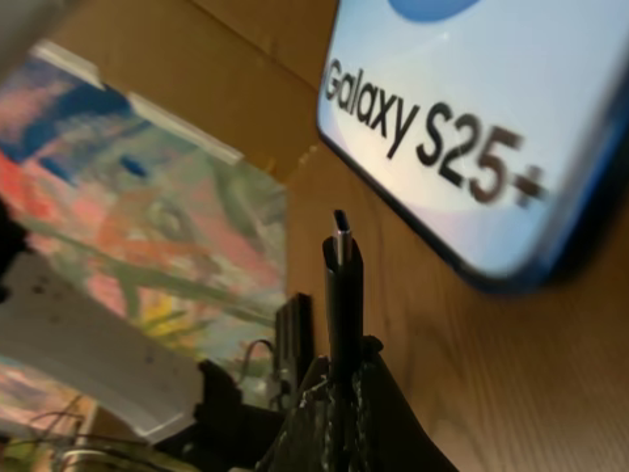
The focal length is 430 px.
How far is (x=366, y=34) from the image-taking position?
0.078 metres

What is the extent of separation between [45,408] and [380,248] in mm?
1527

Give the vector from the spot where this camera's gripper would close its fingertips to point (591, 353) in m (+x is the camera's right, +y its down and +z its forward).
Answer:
(0.185, 0.046, 0.185)

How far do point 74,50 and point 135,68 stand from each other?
3.88 inches

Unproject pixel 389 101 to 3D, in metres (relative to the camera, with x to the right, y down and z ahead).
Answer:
(0.012, -0.022, 0.068)

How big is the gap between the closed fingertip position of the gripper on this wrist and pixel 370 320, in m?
0.405

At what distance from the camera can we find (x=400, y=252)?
0.496 m

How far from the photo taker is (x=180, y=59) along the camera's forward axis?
743mm

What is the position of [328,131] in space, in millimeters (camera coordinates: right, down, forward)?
(3, -23, 92)

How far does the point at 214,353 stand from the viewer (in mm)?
1418

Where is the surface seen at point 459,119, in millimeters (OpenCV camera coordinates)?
(18, -14, 52)

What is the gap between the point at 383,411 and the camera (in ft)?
0.235

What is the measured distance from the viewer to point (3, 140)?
0.850m

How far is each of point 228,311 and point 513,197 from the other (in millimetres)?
1267

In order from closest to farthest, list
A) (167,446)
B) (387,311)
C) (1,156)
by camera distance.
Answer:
(167,446) < (387,311) < (1,156)

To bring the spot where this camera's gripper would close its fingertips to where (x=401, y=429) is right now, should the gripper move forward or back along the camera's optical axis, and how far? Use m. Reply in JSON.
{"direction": "back", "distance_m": 0.028}

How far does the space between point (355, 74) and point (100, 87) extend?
2.758 ft

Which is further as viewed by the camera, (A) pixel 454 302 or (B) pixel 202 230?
(B) pixel 202 230

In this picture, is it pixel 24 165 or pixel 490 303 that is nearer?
pixel 490 303

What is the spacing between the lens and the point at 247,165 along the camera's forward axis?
0.916m

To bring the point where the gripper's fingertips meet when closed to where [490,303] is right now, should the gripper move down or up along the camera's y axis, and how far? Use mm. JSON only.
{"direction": "down", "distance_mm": 25}

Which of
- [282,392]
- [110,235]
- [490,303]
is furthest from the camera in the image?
[110,235]

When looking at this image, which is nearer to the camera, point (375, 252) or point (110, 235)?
point (375, 252)

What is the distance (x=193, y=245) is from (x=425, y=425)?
2.687ft

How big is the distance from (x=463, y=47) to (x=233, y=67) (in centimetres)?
77.3

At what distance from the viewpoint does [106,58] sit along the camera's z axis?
73.9cm

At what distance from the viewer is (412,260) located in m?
0.473
